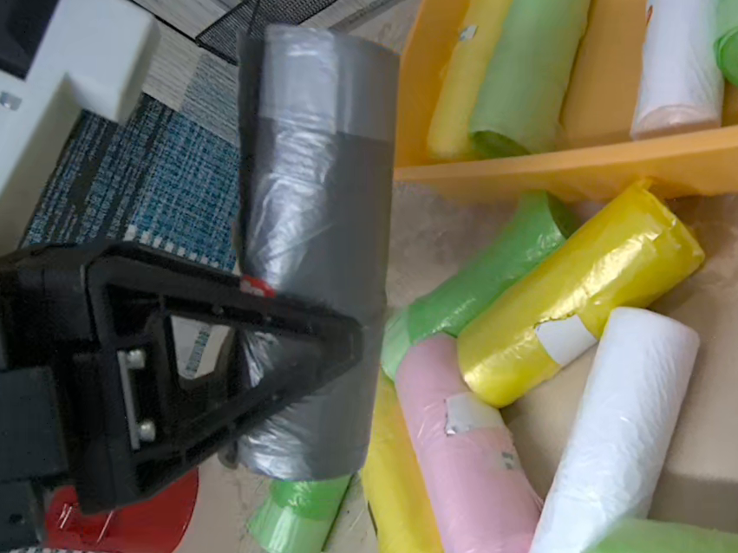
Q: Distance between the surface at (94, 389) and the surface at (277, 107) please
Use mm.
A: 100 millimeters.
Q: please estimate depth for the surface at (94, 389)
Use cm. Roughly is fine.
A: 19 centimeters.
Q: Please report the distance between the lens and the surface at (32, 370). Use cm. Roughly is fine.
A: 18 centimeters.
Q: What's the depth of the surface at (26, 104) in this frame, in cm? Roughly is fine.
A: 20 centimeters.
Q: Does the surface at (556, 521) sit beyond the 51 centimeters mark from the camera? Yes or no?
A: No.
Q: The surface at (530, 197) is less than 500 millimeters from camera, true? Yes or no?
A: Yes.
